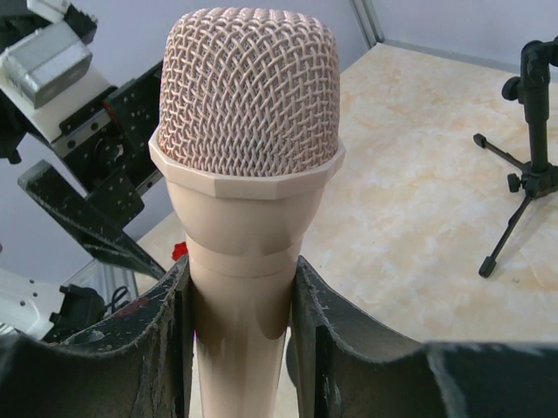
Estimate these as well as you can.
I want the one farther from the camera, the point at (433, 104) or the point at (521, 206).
The point at (433, 104)
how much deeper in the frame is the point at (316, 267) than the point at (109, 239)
Approximately 28.0cm
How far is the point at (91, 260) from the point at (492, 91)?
Approximately 84.5cm
